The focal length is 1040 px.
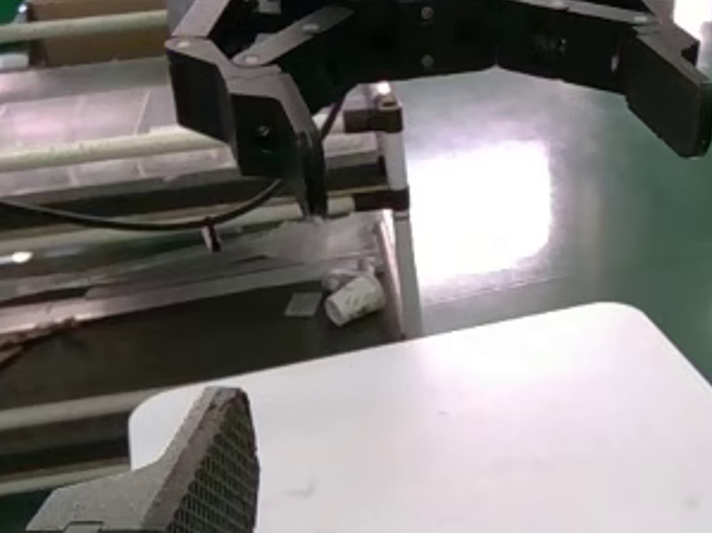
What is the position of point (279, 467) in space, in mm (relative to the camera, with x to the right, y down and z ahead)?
(-61, 167, 868)

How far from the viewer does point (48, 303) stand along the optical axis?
1527 millimetres

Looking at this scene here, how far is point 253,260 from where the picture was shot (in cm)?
156.8

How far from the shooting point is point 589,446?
0.839 meters

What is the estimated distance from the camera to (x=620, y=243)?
2611mm

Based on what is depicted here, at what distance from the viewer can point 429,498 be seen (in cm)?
81.0

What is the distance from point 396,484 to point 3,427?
2.045ft

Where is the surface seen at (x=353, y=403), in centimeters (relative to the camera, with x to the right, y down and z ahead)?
(0.0, 12.3, 93.7)

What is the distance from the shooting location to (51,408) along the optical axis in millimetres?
1268

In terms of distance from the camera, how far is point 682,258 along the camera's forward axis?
250.9cm

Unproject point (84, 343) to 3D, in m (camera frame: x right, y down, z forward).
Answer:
(-0.352, 0.105, 1.439)

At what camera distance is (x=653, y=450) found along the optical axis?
82.3 centimetres

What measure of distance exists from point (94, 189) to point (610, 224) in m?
1.811

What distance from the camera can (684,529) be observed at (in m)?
0.742
